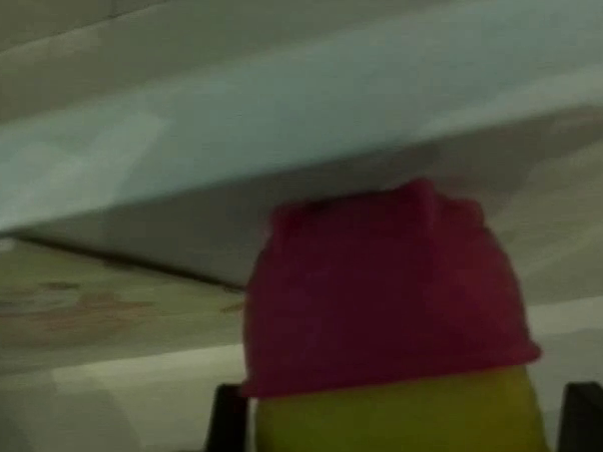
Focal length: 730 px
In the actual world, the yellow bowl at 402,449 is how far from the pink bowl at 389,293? Around 28 millimetres, point to point.
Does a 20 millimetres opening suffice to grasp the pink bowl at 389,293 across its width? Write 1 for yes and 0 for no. 0
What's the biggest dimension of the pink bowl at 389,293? Approximately 53 millimetres.
